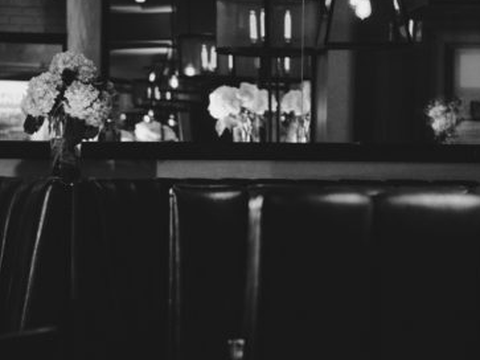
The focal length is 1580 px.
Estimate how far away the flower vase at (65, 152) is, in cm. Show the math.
Edges: (67, 117), (63, 180)
Actual size ≈ 25.1 cm
Size in the image = √((67 - 63)² + (180 - 117)²) = 63 px
Depth = focal length × actual size / size in the image = 1580 × 25.1 / 63 = 629.5 cm
